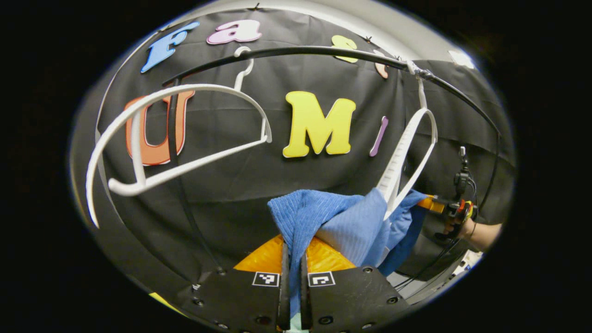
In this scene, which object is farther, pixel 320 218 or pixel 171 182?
pixel 171 182

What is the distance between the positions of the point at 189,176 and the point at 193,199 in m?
0.093

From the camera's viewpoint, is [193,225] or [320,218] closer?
[320,218]

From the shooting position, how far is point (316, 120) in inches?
20.77

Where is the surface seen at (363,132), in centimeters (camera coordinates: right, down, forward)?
(34.2, -21.1, 66.8)

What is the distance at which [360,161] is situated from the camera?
708 millimetres

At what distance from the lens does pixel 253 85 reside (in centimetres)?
38.7

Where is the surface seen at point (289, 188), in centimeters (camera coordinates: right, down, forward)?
(-2.2, 8.2, 56.9)

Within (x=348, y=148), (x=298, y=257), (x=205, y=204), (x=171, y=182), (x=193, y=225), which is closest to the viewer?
(x=298, y=257)

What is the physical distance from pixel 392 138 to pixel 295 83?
0.721 meters

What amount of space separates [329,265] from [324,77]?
64.8 centimetres

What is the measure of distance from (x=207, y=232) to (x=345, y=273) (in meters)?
0.597

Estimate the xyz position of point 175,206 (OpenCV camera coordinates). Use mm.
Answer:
(-426, 149, 380)

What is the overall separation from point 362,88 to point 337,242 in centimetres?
76.9

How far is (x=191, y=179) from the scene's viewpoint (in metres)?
0.392

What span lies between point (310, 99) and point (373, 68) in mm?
533

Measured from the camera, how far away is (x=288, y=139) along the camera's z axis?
511 millimetres

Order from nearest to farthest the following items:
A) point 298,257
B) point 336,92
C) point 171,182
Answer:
point 298,257 → point 171,182 → point 336,92

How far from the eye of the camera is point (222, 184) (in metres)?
0.446

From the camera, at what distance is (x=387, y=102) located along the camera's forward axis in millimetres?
677

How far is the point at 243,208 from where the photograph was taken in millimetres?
505

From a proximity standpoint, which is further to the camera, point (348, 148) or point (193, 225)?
point (348, 148)

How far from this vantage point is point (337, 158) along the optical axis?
633mm
